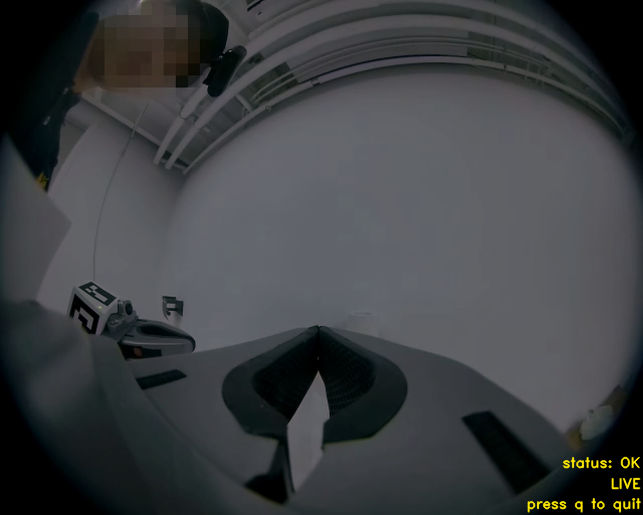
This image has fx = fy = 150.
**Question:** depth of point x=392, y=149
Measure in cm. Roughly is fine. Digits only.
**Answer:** 42

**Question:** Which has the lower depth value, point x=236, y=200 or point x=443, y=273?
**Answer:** point x=443, y=273

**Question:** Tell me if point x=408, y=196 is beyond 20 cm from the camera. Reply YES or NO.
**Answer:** YES

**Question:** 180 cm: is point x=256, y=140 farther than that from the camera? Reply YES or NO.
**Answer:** NO

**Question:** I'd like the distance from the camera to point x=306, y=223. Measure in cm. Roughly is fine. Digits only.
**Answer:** 47

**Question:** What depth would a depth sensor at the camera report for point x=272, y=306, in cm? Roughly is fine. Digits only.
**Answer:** 44

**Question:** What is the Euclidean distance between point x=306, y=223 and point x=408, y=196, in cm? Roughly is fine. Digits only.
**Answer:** 31

